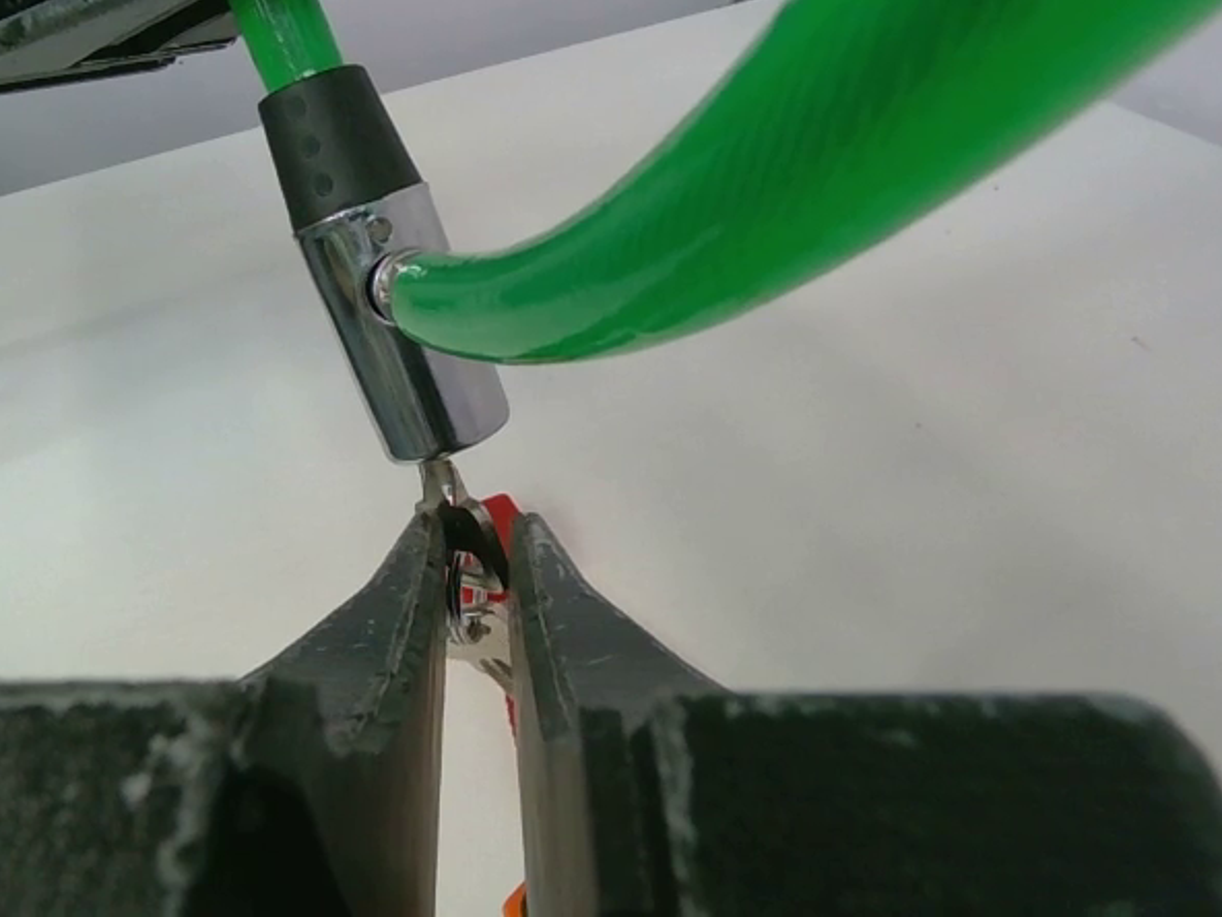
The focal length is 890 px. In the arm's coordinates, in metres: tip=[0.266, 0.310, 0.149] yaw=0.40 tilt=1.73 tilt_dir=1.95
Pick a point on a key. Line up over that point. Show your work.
Key: pixel (467, 538)
Where the gripper would land: (475, 529)
Error right in the image ≈ -0.001 m
Error up in the image ≈ -0.005 m
Image right, in the arm's axes = (cos(yaw), sin(yaw)) = (cos(0.40), sin(0.40)) = (0.921, 0.389)
Image up, in the arm's axes = (-sin(yaw), cos(yaw)) = (-0.389, 0.921)
Move = error right × image right + error up × image up = -0.001 × (0.921, 0.389) + (-0.005) × (-0.389, 0.921) = (0.001, -0.005) m
New position = tip + move = (0.266, 0.310) + (0.001, -0.005) = (0.267, 0.305) m
Length of the move = √(0.001² + (-0.005)²) = 0.005 m
Already lined up (within 0.02 m)? 0.005 < 0.02, so yes
